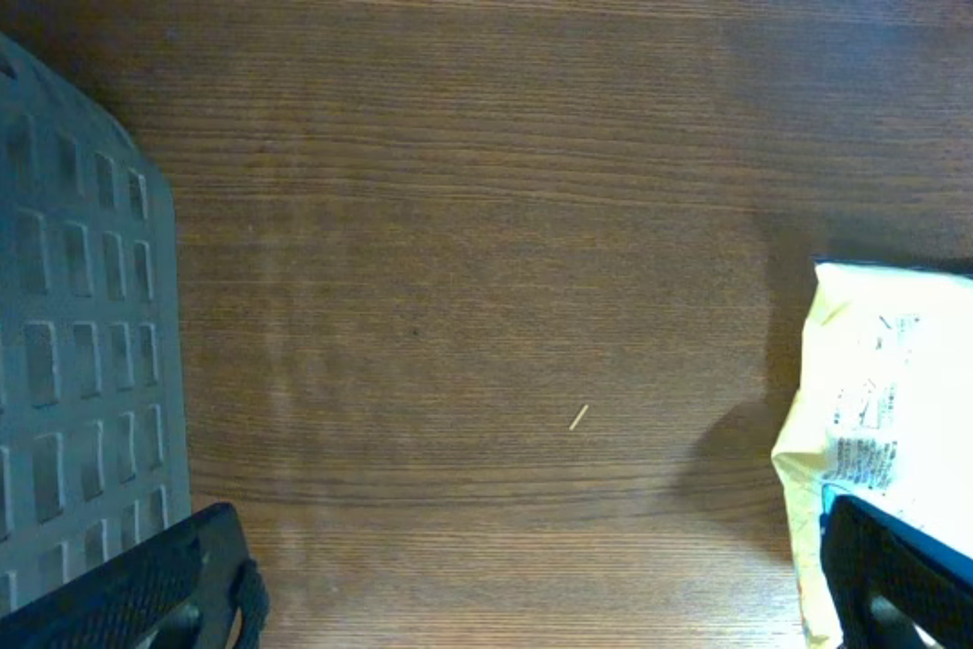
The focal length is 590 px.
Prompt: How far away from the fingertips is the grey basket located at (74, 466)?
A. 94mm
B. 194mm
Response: B

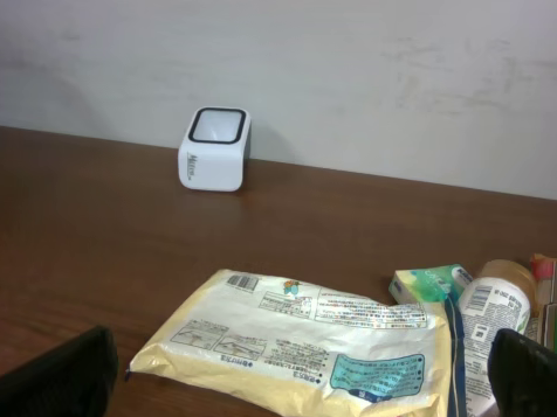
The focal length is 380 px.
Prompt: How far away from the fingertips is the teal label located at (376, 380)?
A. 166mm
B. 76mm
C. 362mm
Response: A

